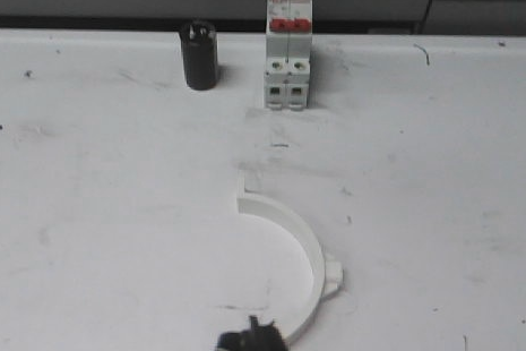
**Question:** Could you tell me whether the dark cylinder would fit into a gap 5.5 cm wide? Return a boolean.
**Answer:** True

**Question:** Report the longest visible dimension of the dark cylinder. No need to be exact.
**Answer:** close to 6 cm

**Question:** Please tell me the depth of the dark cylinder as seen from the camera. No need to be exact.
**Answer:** Roughly 45 cm.

